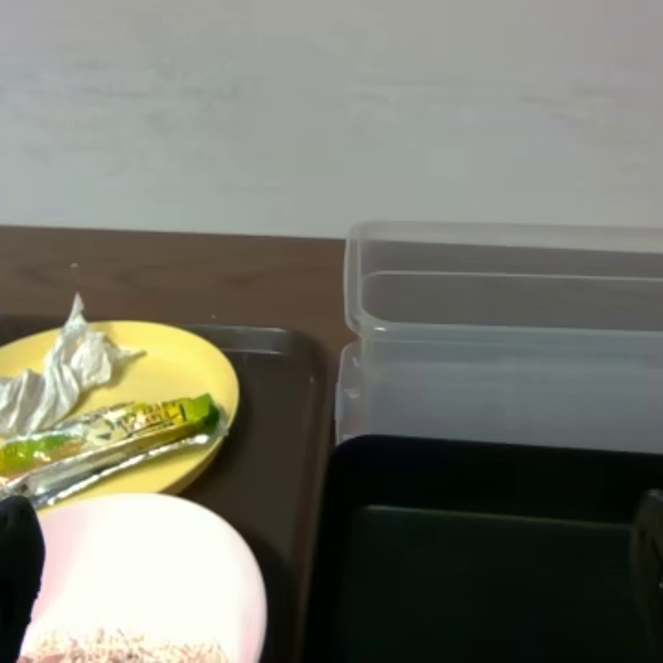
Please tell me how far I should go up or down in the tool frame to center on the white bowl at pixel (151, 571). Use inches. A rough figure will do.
5 inches down
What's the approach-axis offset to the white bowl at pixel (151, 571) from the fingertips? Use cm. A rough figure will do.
11 centimeters
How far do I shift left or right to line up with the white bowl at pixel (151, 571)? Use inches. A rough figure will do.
3 inches left
